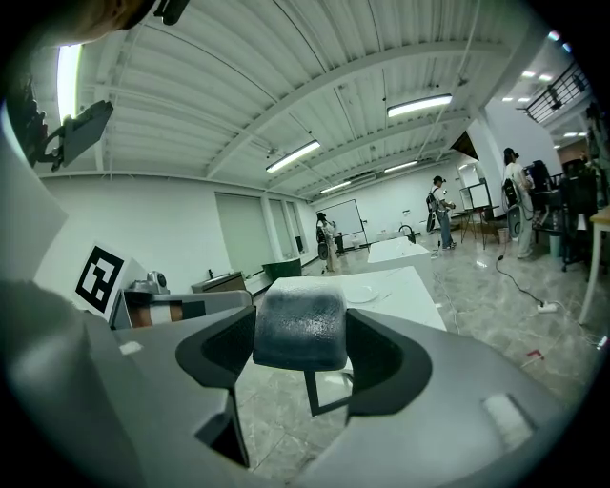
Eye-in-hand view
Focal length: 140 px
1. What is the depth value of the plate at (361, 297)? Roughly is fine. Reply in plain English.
Depth: 2 feet.
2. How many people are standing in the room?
Three people
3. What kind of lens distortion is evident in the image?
Wide-angle fisheye distortion
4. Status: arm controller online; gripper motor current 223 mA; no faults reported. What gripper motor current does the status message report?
223 mA
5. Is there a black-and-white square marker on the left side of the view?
Yes, there is.
